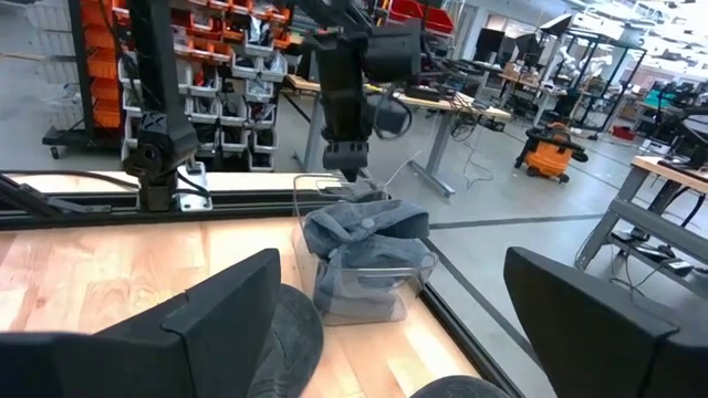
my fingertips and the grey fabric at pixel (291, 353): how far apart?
0.321 m

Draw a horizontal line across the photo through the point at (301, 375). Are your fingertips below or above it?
above

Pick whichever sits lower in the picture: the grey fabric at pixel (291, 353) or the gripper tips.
the grey fabric at pixel (291, 353)

